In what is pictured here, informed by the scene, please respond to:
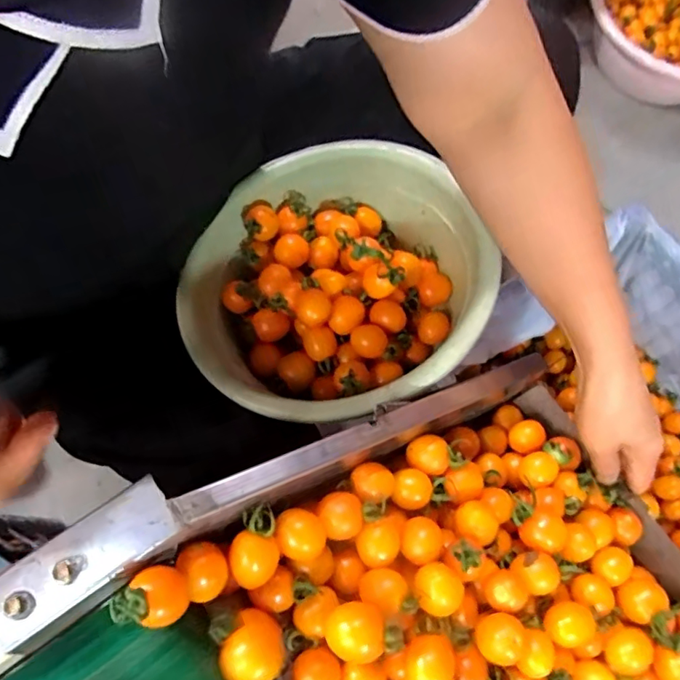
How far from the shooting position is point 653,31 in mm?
1032

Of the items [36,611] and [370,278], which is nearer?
[36,611]

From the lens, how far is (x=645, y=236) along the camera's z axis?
0.625 metres

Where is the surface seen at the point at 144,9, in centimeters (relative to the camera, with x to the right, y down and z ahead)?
(-8.0, -13.2, 23.1)

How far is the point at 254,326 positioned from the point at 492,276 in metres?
0.205

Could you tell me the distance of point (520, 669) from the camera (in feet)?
1.045

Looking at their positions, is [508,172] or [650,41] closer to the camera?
[508,172]

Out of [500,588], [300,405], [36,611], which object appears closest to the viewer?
[36,611]

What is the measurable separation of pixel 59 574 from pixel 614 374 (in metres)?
0.362

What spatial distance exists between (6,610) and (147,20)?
0.273 metres

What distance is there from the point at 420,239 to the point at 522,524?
0.911ft

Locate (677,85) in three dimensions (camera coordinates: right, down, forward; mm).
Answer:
(614, -453, 1011)

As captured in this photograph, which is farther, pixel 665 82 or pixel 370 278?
pixel 665 82

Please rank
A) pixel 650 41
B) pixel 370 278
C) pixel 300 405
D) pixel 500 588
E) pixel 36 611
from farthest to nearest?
pixel 650 41, pixel 370 278, pixel 300 405, pixel 500 588, pixel 36 611

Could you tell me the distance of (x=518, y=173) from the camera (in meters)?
0.349

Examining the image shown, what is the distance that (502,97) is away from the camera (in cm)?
34.0

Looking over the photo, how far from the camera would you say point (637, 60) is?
1.007 m

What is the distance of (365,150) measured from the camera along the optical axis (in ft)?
1.588

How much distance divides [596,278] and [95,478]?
730 mm

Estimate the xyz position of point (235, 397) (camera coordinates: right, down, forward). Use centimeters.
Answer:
(-8.1, 4.6, 39.9)

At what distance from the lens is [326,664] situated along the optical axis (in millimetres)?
289

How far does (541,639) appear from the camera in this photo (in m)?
0.320

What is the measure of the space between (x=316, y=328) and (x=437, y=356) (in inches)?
4.54
